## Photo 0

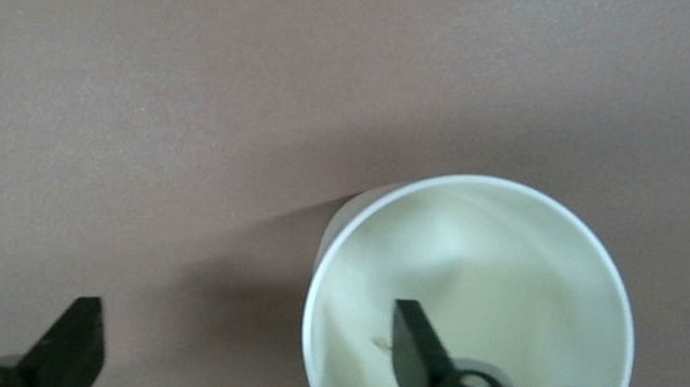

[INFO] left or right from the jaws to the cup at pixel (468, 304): Right
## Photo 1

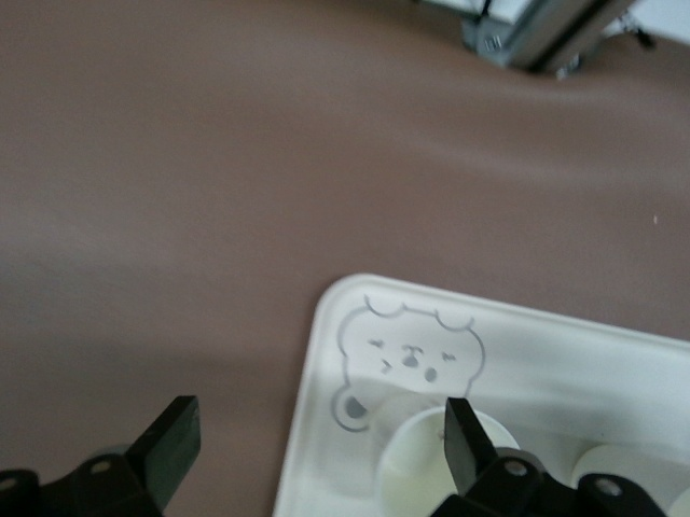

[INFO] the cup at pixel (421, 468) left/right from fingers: Right by 0.05 meters
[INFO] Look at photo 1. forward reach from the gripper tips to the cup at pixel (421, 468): 0.03 meters
